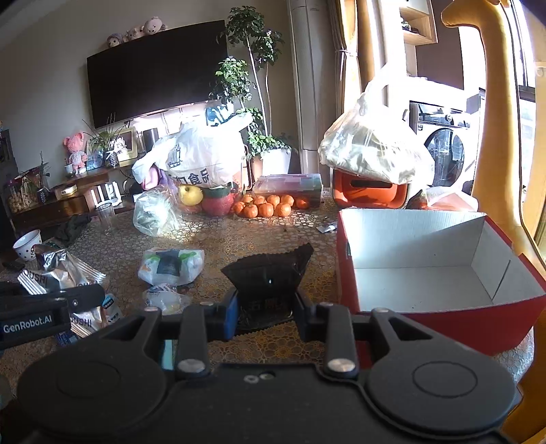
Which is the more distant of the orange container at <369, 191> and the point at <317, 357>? The orange container at <369, 191>.
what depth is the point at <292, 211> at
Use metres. 0.63 metres.
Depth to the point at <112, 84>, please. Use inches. 59 inches.
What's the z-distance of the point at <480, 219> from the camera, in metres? 0.32 metres.
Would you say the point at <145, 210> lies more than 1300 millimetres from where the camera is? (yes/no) No.
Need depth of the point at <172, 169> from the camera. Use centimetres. 55 centimetres.
